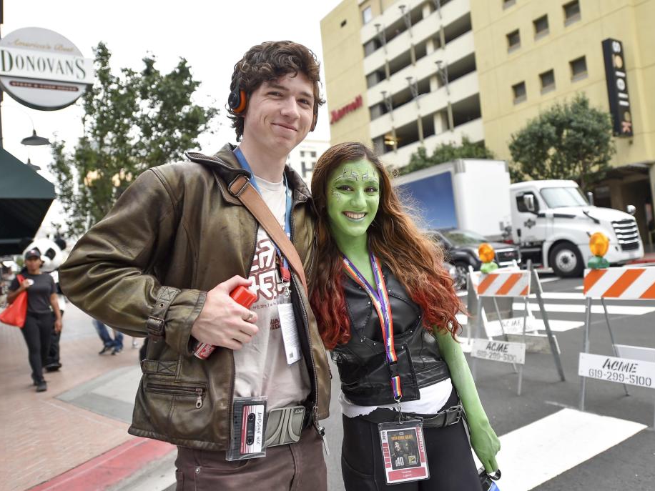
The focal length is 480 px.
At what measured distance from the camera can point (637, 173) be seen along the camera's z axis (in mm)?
23866

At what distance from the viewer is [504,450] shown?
354 centimetres

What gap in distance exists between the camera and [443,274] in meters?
2.09

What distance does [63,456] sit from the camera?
4169 millimetres

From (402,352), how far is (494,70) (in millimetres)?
30784

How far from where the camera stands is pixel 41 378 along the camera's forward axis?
6.74 m

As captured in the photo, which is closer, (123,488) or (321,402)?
(321,402)

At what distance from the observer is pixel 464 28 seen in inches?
1312

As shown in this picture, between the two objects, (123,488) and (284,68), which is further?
(123,488)

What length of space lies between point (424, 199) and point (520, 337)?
11.7m

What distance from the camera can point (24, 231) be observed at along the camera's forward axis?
868 cm

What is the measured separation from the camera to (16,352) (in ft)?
36.1

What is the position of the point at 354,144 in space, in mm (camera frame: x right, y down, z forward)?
(113, -430, 2051)

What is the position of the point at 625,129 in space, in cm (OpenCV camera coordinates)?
(1324, -515, 2161)

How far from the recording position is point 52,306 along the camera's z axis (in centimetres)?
769

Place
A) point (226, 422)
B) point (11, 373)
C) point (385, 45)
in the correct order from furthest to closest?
point (385, 45) → point (11, 373) → point (226, 422)

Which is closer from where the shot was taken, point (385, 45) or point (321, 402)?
point (321, 402)

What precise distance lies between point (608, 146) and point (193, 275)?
23021 millimetres

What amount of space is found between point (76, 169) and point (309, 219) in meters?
14.3

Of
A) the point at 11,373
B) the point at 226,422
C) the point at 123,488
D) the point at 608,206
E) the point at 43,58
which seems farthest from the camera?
the point at 608,206

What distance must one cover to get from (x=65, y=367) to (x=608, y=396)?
26.6 feet

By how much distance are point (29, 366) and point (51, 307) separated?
2029mm

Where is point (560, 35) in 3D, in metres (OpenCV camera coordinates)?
(11.93, -10.75, 24.82)
